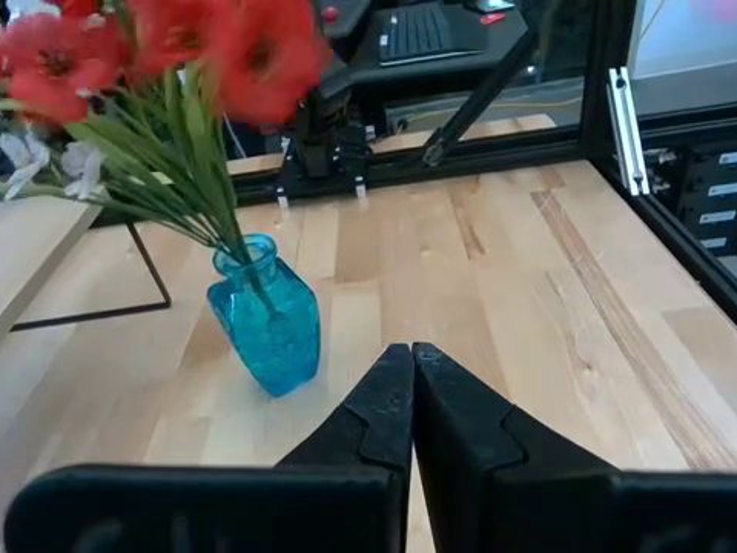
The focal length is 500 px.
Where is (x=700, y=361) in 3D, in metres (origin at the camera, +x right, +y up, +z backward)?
(0.251, -0.065, -0.382)

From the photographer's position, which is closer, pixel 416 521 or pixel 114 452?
pixel 416 521

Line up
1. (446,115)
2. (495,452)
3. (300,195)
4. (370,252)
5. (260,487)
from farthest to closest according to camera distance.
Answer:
(446,115)
(300,195)
(370,252)
(495,452)
(260,487)

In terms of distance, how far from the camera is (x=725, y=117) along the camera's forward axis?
2.169 ft

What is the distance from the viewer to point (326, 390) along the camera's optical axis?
16.08 inches

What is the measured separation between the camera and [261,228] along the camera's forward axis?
0.647m

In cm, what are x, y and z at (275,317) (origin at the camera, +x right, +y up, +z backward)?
(-6.8, -3.0, -35.9)

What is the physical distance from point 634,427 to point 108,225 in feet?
2.315

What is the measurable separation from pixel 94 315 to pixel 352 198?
1.138 ft

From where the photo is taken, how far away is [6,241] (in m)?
0.379

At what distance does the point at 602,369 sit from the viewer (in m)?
0.388

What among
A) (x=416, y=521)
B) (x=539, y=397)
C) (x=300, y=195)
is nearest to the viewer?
(x=416, y=521)

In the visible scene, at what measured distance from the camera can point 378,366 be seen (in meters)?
0.093

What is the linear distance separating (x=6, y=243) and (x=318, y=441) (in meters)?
0.422

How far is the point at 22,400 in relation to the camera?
1.463 feet

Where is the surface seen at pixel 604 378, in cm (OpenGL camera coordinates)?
(17.8, -7.7, -38.1)

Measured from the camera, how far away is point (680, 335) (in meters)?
0.406

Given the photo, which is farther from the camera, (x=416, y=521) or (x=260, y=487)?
(x=416, y=521)

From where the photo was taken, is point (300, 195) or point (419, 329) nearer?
point (419, 329)

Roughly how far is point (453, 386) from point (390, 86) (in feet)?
2.981

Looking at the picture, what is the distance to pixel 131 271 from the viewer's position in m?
0.605

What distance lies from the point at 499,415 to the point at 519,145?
0.682m

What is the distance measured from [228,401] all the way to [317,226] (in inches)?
11.02
